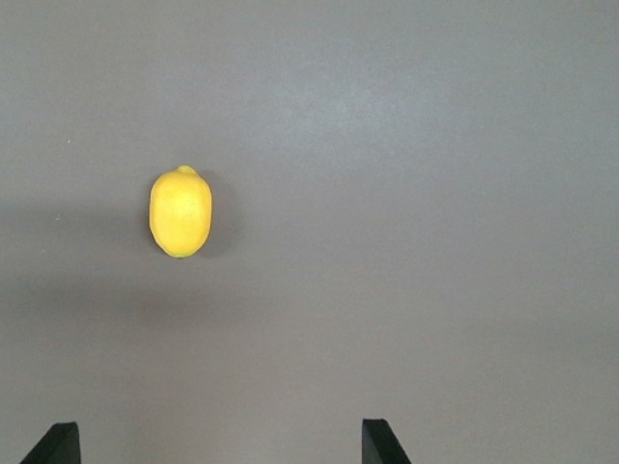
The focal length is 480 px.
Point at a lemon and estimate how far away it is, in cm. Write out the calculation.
Location: (179, 191)
Opposite edges: (181, 165), (181, 257)
Apparent size = 257 - 165 = 92 px
True size ~ 9.1 cm
Distance = focal length * true size / apparent size = 480 * 9.1 / 92 = 47.5 cm
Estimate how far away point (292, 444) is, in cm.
57.4
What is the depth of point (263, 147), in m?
0.501
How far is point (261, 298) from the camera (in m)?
0.535
